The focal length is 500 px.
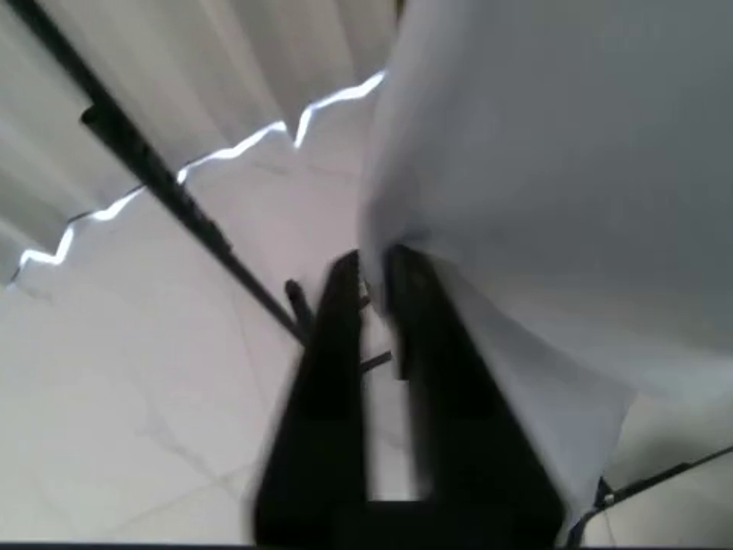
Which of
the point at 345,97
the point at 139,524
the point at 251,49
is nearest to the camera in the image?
the point at 139,524

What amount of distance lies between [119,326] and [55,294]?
28.2 centimetres

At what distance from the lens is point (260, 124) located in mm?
1469

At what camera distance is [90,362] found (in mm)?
1250

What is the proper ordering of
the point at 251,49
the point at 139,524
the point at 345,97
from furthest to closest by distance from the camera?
1. the point at 345,97
2. the point at 251,49
3. the point at 139,524

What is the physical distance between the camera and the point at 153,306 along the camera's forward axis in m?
1.295

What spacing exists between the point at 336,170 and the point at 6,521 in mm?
1188

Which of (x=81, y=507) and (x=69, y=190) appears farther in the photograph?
(x=69, y=190)

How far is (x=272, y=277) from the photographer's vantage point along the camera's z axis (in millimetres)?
1256

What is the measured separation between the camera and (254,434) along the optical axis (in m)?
1.073

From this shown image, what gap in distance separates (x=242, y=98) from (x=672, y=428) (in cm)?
126.9

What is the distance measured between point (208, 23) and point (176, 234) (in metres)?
0.568

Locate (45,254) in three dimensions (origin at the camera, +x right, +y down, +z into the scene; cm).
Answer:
(-97.5, -6.3, 143.2)

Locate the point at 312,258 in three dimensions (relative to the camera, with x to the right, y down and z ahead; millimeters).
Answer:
(-138, -40, 1258)

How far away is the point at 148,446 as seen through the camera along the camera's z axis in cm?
110.8

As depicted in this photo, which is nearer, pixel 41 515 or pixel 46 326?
pixel 41 515

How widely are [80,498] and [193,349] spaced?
0.417 m

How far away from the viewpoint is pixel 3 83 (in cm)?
106.7

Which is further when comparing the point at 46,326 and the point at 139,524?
the point at 46,326

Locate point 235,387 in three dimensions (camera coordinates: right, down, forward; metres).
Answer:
(-0.304, 0.263, 1.137)

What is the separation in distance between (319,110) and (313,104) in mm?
32

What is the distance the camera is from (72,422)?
117.6 cm

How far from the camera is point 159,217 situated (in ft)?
4.737
